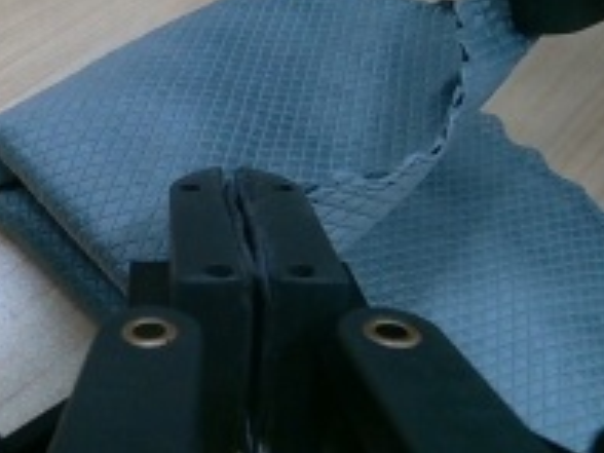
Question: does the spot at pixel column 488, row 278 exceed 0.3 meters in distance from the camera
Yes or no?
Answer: No

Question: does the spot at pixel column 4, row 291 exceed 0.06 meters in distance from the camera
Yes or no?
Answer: Yes

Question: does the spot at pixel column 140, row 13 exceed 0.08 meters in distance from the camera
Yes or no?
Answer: Yes

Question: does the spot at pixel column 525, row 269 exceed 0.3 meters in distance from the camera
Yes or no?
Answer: No

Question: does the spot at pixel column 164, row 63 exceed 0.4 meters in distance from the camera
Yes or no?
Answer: No

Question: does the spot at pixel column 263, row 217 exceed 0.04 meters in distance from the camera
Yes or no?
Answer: Yes

